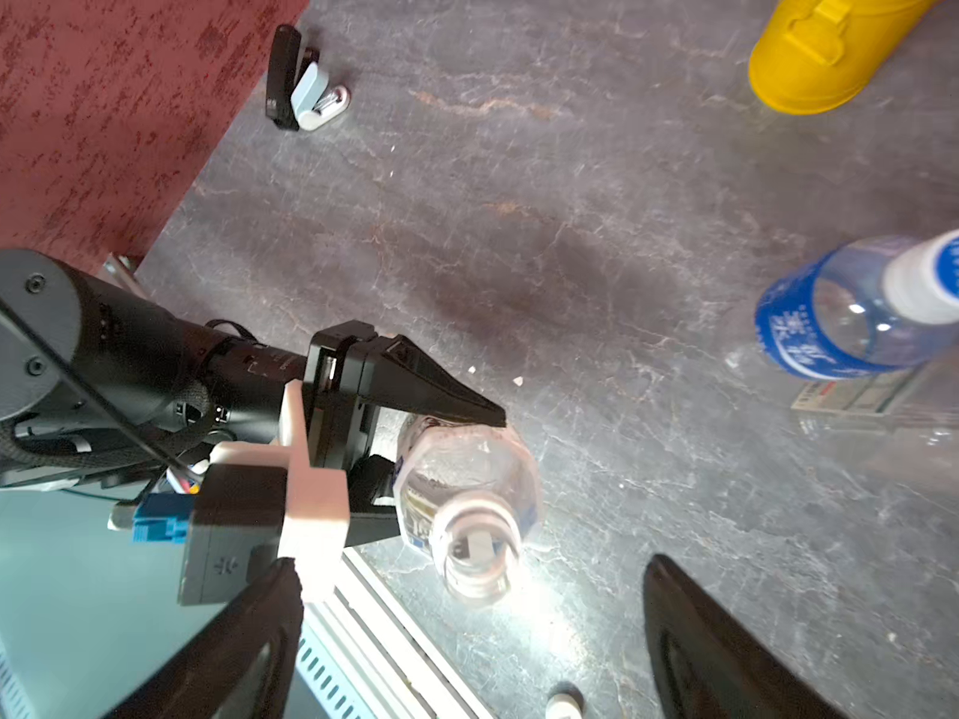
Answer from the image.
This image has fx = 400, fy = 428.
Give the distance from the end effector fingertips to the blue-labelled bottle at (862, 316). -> 0.213 metres.
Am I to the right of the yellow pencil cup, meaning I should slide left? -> No.
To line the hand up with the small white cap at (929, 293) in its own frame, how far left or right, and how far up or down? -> Right by 0.174 metres and up by 0.039 metres.
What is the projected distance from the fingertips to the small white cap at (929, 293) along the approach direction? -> 0.084 metres.
